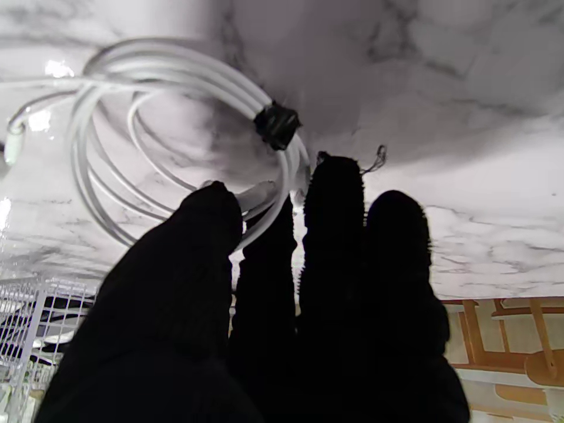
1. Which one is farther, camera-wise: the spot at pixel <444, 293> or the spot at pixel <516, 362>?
spot at pixel <516, 362>
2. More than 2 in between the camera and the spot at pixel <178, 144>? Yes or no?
yes
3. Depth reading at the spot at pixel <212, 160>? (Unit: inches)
4.6
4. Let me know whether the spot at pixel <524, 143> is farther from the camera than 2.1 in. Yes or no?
yes
